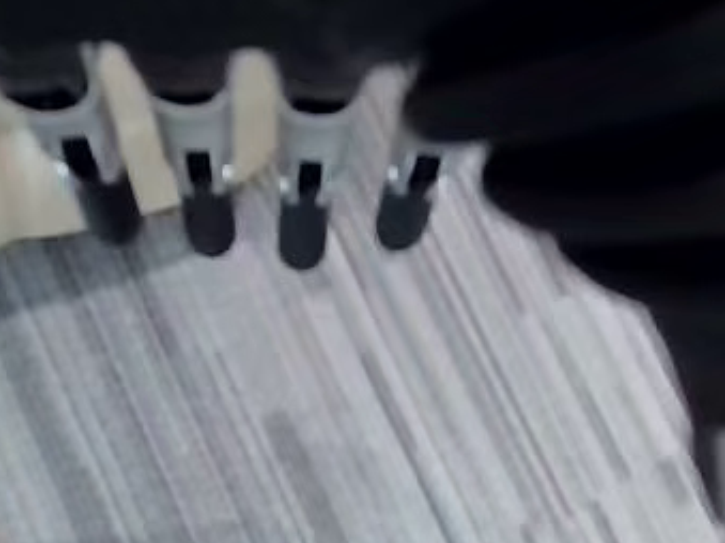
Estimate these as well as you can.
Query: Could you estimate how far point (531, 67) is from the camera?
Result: 8.5 cm.
